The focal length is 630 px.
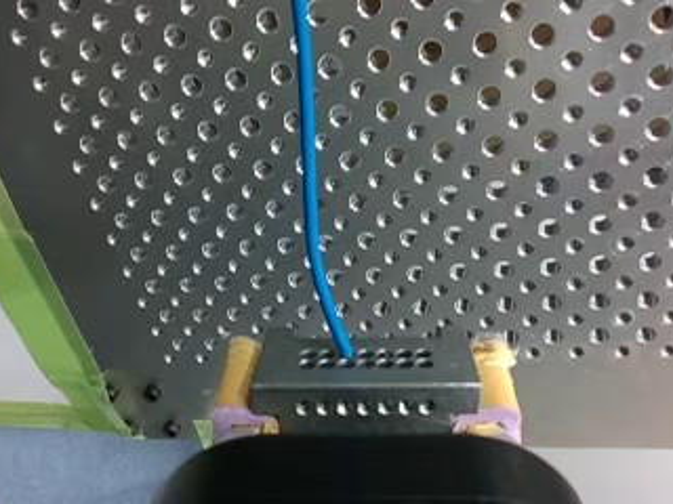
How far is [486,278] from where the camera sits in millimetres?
287

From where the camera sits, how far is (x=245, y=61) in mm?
257

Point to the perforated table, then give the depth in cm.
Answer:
[594,158], 24.7 cm

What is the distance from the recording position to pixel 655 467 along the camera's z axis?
0.326 metres

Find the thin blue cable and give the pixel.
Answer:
[308,158]

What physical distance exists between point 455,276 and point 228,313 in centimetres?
12.2

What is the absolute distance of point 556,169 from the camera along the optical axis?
0.827 feet

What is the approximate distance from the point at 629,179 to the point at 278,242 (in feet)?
0.508

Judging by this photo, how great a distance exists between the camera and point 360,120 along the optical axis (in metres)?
0.260

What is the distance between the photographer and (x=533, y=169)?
254mm

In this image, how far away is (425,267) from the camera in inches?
11.45

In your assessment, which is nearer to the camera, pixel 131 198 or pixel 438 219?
pixel 438 219

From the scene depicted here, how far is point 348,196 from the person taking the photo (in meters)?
0.279

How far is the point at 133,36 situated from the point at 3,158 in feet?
0.330

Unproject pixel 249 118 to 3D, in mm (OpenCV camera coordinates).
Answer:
(-37, -57, 272)

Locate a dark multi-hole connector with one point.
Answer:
(360, 391)

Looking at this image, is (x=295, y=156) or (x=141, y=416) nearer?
(x=295, y=156)

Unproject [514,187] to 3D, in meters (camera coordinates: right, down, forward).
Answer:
(0.074, -0.027, 0.261)

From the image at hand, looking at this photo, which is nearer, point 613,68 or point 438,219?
point 613,68

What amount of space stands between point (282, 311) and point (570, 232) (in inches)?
5.71
